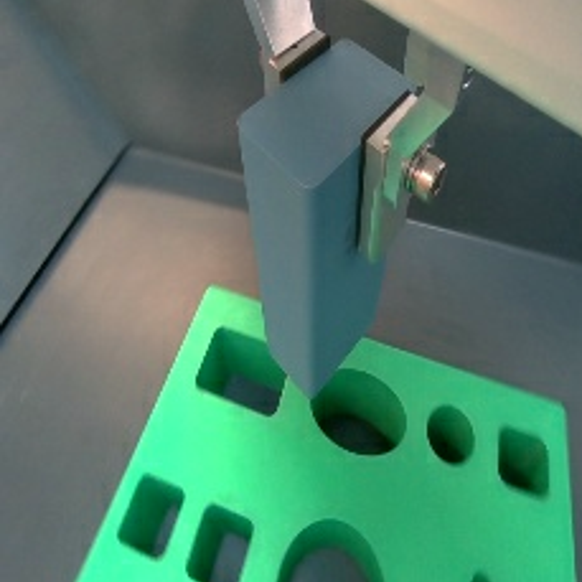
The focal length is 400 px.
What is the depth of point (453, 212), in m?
0.356
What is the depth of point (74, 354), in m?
0.303
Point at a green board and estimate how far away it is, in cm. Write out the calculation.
Location: (458, 494)
Edge pixels: (138, 447), (565, 447)
Span in the image = 565 − 138 = 427 px
True span ≈ 23.9 cm
Distance from the camera = focal length × true span ÷ span in the image = 400 × 23.9 ÷ 427 = 22.4 cm
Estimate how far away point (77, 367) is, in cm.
29.8
